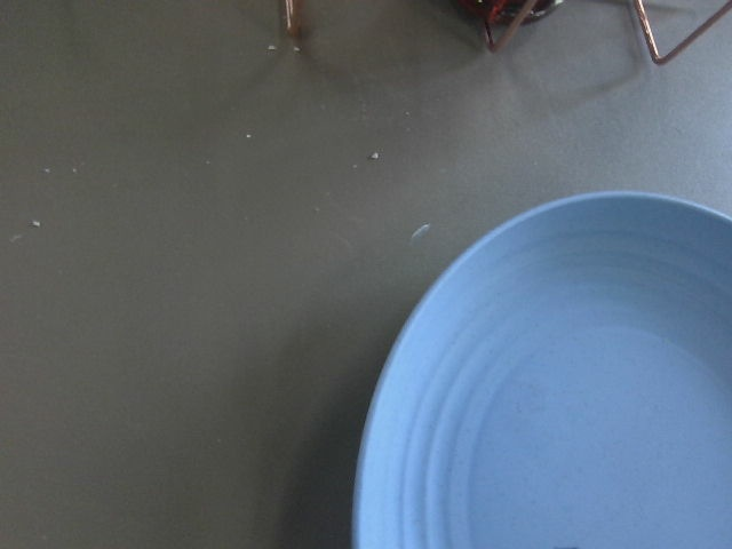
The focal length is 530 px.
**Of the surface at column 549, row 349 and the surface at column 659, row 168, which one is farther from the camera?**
The surface at column 659, row 168

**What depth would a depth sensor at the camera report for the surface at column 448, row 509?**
~7.1 inches

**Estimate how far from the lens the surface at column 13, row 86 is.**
~7.2 inches

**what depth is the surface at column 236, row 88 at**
~8.0 inches

